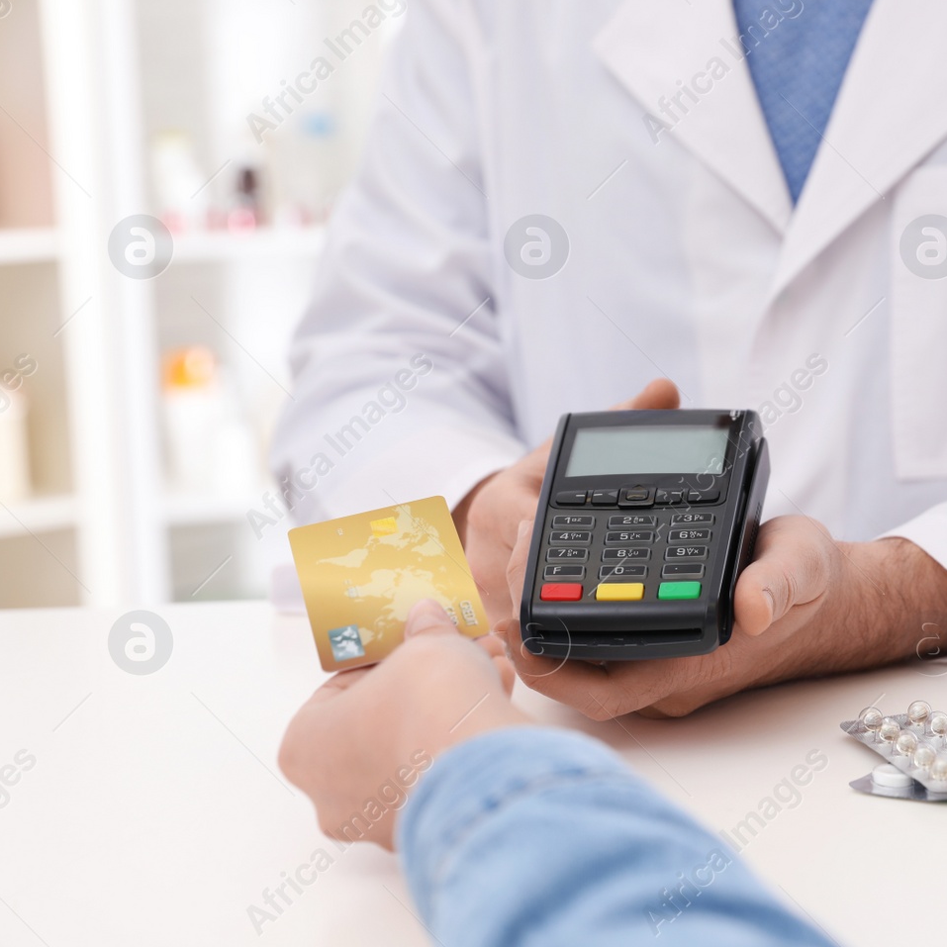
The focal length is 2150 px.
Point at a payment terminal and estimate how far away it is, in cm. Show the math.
Location: (642, 532)
Edge pixels: (563, 656), (721, 412)
Apparent span = √((721 − 563)² + (656 − 412)²) = 291 px
Real span ≈ 12.9 cm
Depth = focal length × real span ÷ apparent span = 2150 × 12.9 ÷ 291 = 95.3 cm
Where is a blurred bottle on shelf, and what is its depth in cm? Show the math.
Location: (204, 429)
Edge pixels: (178, 347), (226, 496)
Apparent span = √((226 − 178)² + (496 − 347)²) = 157 px
Real span ≈ 17.8 cm
Depth = focal length × real span ÷ apparent span = 2150 × 17.8 ÷ 157 = 243.8 cm
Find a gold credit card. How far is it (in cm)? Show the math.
Location: (381, 578)
Edge pixels: (307, 604), (465, 551)
Apparent span = √((465 − 307)² + (604 − 551)²) = 167 px
Real span ≈ 7.2 cm
Depth = focal length × real span ÷ apparent span = 2150 × 7.2 ÷ 167 = 92.7 cm
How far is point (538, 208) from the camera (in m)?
1.38
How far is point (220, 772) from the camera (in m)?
0.94
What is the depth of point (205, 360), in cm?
245.4
